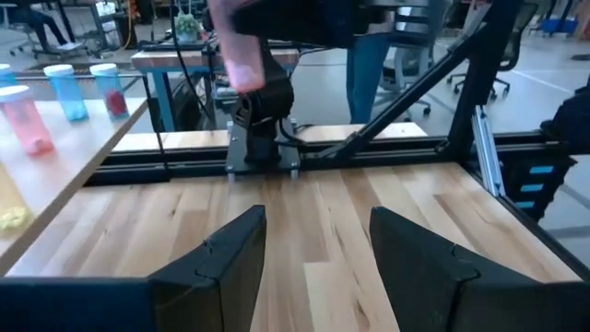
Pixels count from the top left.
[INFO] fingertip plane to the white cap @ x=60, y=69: 25 centimetres
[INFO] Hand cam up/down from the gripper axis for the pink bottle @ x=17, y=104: up
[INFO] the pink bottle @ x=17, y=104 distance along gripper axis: 17 centimetres
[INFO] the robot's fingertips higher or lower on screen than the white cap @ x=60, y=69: lower
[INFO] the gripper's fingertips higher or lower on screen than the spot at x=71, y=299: higher
